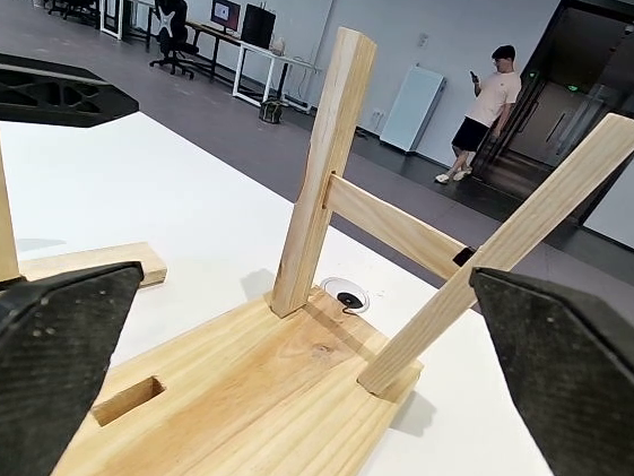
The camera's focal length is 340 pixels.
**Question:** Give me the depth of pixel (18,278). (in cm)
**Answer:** 22.6 cm

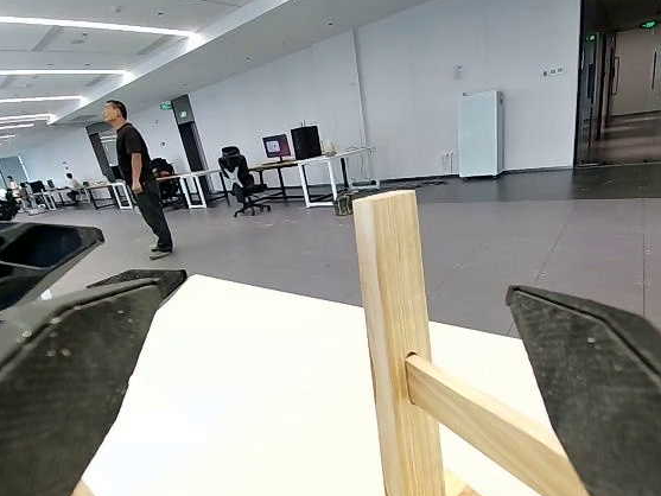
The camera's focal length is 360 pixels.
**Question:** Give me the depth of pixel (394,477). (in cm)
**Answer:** 16.9 cm

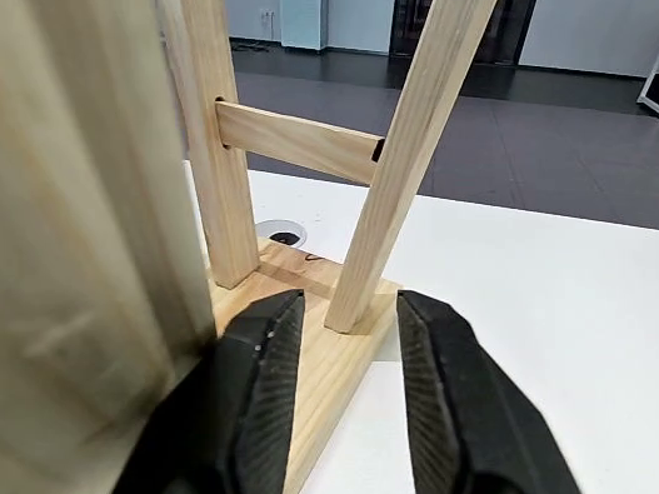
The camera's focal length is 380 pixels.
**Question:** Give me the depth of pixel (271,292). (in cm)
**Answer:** 28.3 cm

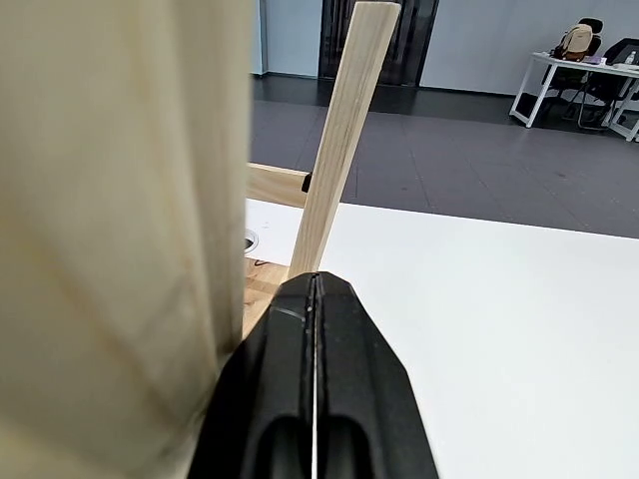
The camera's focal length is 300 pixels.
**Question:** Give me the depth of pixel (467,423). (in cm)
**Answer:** 22.6 cm

